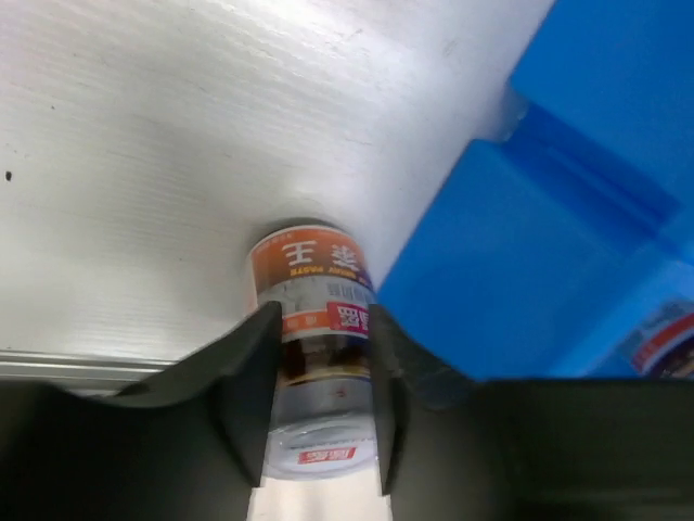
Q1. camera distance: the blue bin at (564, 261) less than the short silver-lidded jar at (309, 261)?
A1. yep

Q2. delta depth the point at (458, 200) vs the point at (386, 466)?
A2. 106 mm

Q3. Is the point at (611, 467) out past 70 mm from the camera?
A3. nope

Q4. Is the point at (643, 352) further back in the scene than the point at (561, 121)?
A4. yep

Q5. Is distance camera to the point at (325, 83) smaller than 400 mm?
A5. yep

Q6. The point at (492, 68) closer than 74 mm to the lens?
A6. nope

